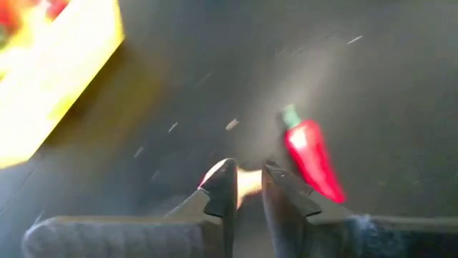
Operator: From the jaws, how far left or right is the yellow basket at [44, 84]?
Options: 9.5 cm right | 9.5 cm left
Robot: 9.5 cm left
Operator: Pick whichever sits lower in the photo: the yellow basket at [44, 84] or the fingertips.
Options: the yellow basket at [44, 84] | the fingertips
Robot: the fingertips
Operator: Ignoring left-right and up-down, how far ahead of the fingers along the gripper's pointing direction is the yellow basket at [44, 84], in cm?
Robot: 0.9 cm
